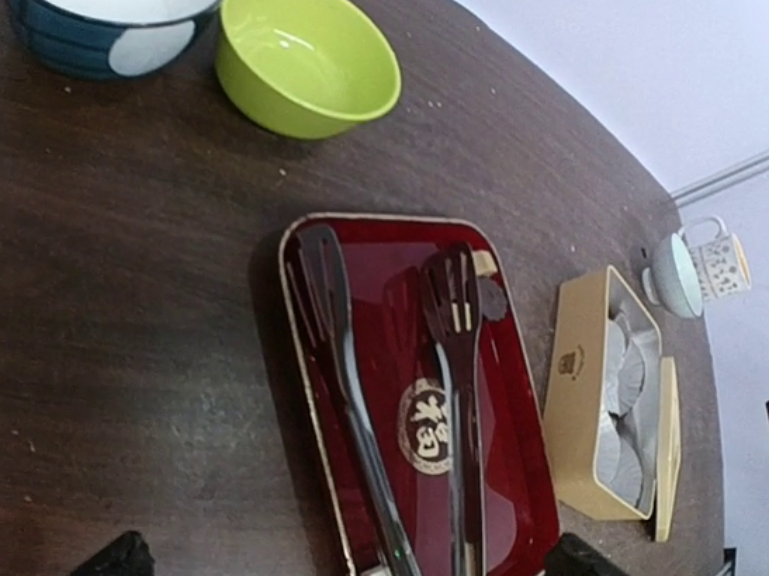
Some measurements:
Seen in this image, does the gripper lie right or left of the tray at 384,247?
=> left
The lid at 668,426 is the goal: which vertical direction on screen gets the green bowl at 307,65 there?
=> down
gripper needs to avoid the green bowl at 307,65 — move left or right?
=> right
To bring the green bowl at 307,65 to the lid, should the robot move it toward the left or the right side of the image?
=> right
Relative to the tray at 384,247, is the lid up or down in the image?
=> down
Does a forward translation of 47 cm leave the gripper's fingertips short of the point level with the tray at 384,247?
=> no
